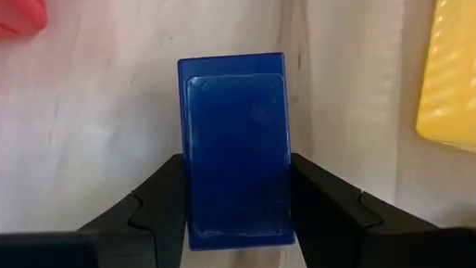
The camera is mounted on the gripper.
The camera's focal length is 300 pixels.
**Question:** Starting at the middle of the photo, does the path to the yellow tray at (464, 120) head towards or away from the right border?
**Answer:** towards

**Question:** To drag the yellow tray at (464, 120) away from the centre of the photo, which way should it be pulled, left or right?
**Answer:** right

